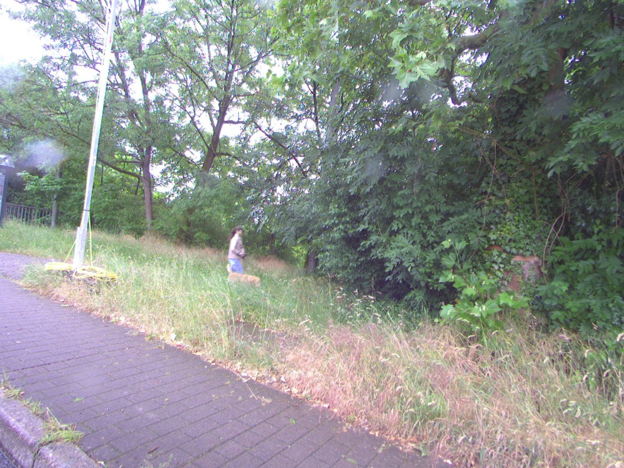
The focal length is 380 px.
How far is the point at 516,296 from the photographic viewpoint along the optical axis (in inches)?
139

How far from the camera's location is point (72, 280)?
566cm

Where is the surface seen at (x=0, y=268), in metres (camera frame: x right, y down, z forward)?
(-6.38, 0.69, 8.18)

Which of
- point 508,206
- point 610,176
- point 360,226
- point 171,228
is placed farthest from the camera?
point 171,228

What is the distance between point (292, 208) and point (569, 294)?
9.83 meters

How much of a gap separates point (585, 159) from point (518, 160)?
0.91 m

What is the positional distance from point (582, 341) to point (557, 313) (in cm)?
31

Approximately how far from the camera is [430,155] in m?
4.19

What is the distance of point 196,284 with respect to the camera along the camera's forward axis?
7.38 meters

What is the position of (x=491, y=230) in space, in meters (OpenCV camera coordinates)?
(2.02, -0.04, 4.25)

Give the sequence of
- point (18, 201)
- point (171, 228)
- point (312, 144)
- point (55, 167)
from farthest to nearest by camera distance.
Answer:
point (18, 201) → point (55, 167) → point (171, 228) → point (312, 144)

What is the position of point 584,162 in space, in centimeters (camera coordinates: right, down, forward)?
(216, -55, 297)

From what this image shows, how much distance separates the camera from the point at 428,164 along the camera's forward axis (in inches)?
158

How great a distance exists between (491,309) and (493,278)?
79 cm

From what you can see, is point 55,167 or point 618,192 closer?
point 618,192

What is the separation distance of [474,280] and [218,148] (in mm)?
14120

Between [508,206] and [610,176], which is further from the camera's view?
[508,206]

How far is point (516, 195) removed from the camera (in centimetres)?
408

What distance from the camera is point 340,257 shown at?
579 cm

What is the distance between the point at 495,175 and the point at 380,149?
53.3 inches

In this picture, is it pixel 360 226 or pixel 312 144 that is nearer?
pixel 312 144

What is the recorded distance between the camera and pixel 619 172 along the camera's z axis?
3570 mm

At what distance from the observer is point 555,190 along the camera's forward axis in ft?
13.3
